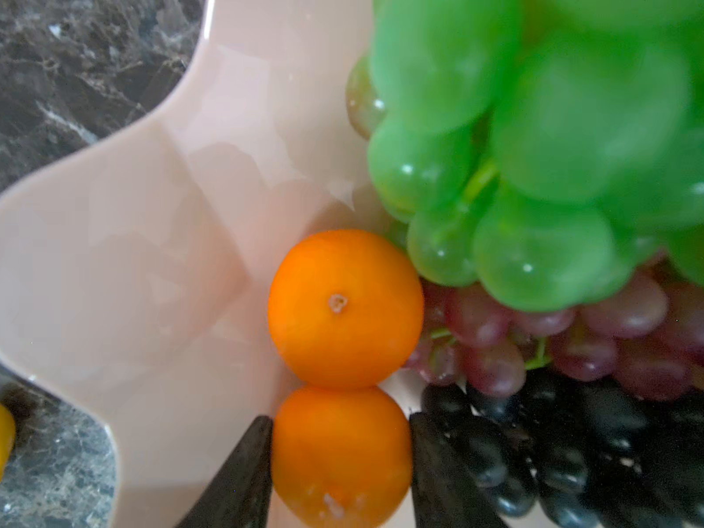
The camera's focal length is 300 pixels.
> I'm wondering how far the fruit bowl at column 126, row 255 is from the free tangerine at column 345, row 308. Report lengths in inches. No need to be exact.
~2 in
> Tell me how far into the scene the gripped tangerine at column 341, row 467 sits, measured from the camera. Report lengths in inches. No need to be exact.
~3 in
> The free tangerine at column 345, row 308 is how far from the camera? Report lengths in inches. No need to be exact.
~3 in
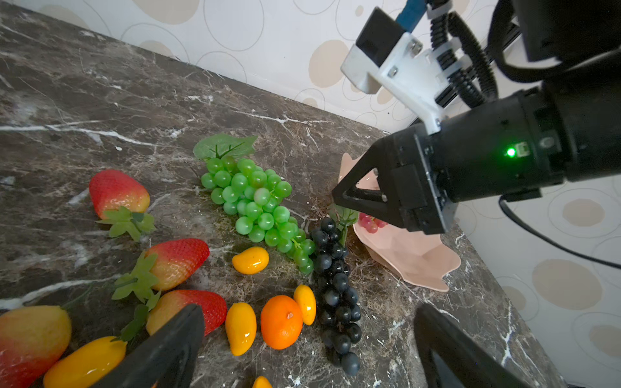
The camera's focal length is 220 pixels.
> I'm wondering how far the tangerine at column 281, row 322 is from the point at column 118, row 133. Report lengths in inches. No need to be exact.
~11 in
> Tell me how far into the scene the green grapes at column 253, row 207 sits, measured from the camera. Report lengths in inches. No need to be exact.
~10 in
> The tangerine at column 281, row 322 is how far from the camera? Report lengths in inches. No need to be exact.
~8 in
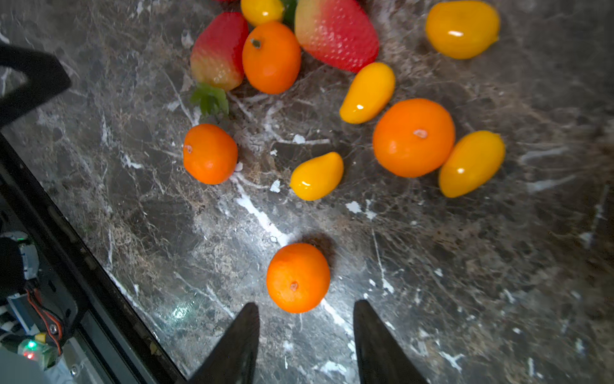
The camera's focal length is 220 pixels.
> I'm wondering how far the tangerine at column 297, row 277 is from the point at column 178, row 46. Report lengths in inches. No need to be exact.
~9 in
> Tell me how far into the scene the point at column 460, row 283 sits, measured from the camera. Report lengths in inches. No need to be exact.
~5 in
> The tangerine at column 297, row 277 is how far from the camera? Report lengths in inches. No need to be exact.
~5 in
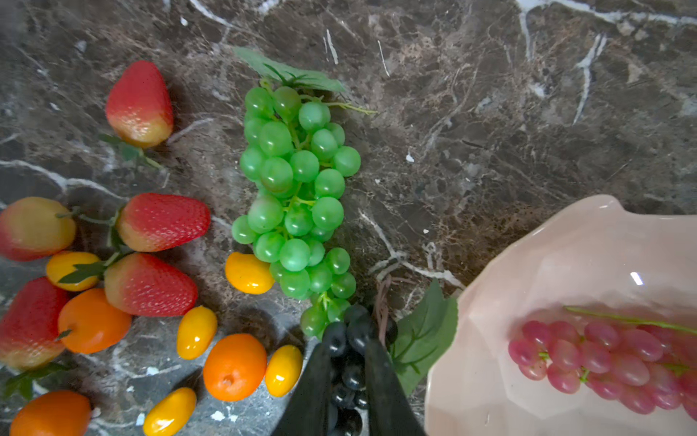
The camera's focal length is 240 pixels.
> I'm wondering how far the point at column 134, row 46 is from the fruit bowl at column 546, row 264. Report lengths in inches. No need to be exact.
~14 in
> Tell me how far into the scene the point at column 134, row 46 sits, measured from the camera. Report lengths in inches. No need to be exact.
~8 in
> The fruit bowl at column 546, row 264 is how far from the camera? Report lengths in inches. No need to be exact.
~7 in
